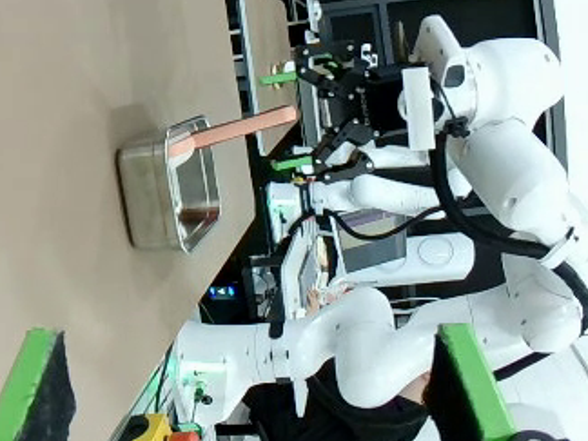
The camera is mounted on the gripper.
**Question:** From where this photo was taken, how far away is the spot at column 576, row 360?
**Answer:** Depth: 144.3 in.

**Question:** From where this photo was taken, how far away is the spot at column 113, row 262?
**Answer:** Depth: 22.8 in.

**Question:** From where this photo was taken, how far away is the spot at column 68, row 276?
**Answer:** Depth: 19.3 in.

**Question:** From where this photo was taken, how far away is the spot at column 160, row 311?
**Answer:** Depth: 27.0 in.

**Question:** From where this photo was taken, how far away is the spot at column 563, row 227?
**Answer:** Depth: 28.9 in.

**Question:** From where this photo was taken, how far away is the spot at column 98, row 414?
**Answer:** Depth: 20.3 in.

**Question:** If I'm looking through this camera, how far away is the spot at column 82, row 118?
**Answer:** The depth is 21.3 in.

